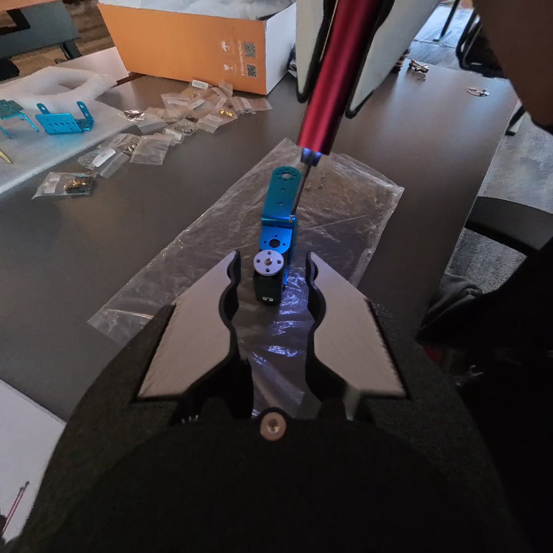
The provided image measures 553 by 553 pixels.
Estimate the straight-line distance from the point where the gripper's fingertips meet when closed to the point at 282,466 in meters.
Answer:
0.119

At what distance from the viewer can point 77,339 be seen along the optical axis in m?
0.179

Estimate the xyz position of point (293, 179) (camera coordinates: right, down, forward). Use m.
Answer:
(0.014, -0.081, 0.194)

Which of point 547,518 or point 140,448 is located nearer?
point 140,448

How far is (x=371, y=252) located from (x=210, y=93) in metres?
0.384

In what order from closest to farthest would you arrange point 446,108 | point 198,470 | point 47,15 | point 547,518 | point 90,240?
1. point 198,470
2. point 547,518
3. point 90,240
4. point 446,108
5. point 47,15

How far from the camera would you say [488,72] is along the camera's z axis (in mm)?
1525

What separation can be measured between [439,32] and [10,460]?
4951 mm

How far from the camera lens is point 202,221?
9.63 inches

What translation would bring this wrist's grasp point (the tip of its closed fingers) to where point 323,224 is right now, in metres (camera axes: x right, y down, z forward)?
(0.050, -0.040, 0.091)

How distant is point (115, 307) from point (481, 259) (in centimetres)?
152.5

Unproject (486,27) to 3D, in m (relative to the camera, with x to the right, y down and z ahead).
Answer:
(0.181, -0.214, 0.200)

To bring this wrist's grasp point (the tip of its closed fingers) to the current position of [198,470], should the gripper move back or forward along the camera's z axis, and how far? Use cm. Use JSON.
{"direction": "back", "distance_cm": 10.8}

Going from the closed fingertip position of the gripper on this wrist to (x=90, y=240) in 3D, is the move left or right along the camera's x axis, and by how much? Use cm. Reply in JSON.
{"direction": "left", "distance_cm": 18.4}

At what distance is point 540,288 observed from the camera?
18.2cm

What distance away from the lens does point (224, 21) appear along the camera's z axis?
1.082 ft

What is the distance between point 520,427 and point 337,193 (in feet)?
0.808

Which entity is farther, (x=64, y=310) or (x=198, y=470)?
(x=64, y=310)

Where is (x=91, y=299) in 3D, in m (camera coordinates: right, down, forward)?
(-0.157, 0.020, 0.197)

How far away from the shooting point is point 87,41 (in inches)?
101.20

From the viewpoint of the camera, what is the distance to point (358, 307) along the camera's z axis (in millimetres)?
91

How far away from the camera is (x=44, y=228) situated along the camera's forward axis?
0.776ft

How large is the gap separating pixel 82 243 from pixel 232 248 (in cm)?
14.8

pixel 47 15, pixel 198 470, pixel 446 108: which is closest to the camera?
pixel 198 470

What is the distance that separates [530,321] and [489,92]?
1.542ft

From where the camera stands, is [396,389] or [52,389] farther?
[52,389]

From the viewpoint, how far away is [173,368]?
68mm
